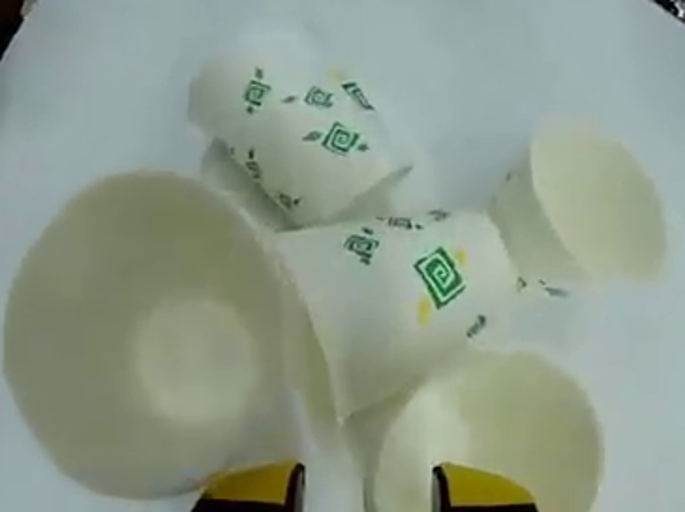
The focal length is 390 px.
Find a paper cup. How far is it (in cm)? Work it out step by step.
Pixel: (396, 291)
Opposite edges: (381, 217), (432, 364)
Size in pixels = √((432 − 381)² + (364 − 217)²) = 156 px
True size ≈ 5.1 cm
Depth = focal length × true size ÷ size in pixels = 390 × 5.1 ÷ 156 = 12.7 cm
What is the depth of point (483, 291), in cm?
13.3
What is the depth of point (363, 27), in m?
0.238
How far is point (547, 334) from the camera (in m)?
0.196
